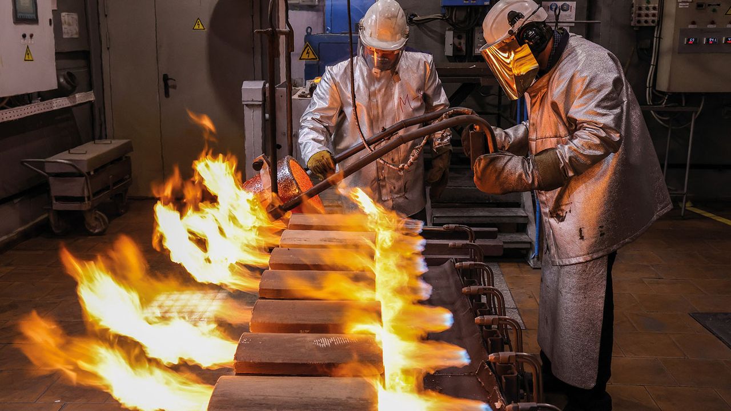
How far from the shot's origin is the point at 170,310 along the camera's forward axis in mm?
4152

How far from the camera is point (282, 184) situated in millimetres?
2545

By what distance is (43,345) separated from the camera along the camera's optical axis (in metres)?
3.72

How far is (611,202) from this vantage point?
238 centimetres

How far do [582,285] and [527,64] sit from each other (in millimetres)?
850

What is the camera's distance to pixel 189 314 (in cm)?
409

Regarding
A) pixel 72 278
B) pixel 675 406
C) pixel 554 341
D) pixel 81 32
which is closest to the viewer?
pixel 554 341

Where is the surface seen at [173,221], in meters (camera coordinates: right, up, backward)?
(-1.79, -0.15, -6.11)

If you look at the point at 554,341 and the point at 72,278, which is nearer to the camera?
the point at 554,341

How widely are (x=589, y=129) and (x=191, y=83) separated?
543cm

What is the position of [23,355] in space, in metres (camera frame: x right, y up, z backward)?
(-1.88, -0.82, -3.60)

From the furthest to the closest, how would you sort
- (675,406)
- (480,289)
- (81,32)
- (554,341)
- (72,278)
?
1. (81,32)
2. (72,278)
3. (675,406)
4. (554,341)
5. (480,289)

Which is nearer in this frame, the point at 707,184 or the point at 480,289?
the point at 480,289

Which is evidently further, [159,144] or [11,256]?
[159,144]

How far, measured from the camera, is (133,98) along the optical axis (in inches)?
274

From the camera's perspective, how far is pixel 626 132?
2.35 m

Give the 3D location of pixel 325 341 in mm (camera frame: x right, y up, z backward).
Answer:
(-102, -343, -1660)

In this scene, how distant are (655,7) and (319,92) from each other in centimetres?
435

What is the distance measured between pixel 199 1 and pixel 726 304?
5450 mm

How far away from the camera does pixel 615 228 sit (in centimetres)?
240

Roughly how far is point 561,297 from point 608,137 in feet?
2.24

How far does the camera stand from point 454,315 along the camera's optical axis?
2111mm

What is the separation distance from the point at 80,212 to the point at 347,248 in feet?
14.7
